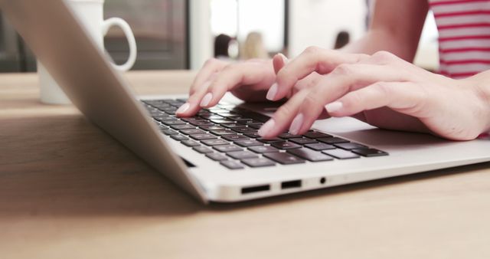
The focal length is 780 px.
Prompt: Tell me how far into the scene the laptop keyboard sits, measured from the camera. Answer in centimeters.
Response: about 57.9 cm

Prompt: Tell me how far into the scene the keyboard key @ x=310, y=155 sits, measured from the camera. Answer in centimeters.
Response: about 52.4 cm

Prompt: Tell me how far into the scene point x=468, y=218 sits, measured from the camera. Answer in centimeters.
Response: about 45.8 cm

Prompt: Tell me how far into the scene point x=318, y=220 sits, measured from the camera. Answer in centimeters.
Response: about 45.3 cm

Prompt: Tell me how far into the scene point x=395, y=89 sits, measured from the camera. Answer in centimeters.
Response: about 56.4 cm

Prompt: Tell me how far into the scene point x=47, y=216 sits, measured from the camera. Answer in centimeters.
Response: about 45.1 cm

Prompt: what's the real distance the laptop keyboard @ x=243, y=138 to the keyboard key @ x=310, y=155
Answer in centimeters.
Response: about 7.2 cm

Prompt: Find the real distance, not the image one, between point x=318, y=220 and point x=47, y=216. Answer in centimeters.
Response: about 15.7 cm

